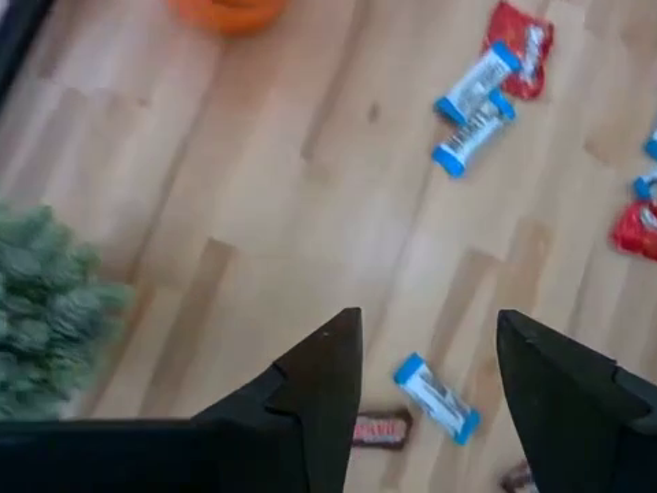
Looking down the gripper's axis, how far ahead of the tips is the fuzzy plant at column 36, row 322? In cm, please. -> 12.5cm.
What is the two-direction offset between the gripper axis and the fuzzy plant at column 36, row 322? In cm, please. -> You'd move 21.4cm left and 6.9cm down.
